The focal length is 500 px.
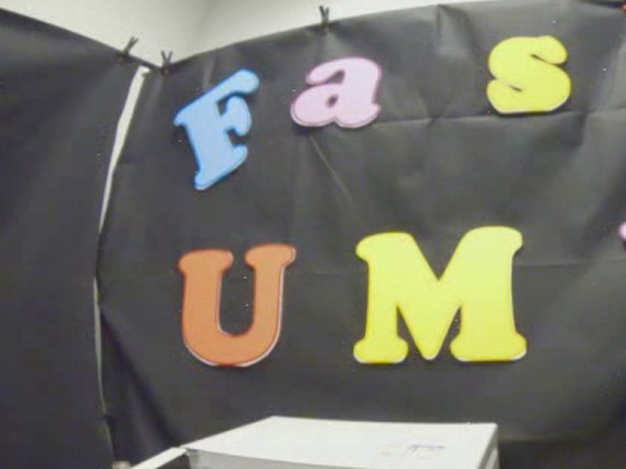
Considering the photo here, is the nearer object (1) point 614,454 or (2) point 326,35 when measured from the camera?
(1) point 614,454

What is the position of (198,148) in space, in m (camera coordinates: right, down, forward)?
(-0.341, -0.282, 1.375)

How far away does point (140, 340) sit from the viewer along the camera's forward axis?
125.0cm

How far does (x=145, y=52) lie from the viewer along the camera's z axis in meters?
1.700

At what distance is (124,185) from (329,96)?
68.4 centimetres

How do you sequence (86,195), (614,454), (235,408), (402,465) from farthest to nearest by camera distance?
(86,195) > (235,408) > (614,454) > (402,465)

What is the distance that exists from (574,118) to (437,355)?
2.239 feet

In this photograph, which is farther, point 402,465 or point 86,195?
point 86,195

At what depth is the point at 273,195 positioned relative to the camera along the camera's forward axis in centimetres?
121.3

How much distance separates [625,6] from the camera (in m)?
1.039

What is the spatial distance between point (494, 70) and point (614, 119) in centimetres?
33.5

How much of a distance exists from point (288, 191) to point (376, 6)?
2.540ft

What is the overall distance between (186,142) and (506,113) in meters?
0.884

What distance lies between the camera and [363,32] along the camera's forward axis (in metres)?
1.307

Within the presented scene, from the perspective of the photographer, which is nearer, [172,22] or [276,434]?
[276,434]

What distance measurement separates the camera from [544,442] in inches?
30.95

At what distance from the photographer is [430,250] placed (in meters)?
1.021

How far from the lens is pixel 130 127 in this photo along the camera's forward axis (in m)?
1.513

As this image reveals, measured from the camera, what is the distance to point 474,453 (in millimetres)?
550

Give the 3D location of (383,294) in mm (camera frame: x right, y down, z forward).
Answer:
(148, 144, 1025)

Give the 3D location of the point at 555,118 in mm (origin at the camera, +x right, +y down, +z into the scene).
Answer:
(519, -323, 994)

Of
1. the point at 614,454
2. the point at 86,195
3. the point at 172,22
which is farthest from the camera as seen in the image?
the point at 172,22

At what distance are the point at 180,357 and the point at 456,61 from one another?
3.553 feet
